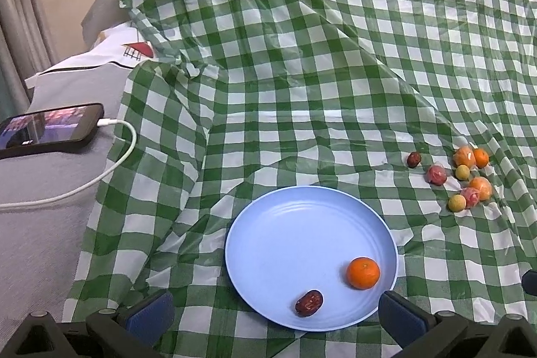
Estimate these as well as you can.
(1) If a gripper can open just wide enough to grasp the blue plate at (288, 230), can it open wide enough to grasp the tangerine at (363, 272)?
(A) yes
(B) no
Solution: A
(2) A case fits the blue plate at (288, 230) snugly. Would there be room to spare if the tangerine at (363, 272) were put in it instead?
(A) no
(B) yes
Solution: B
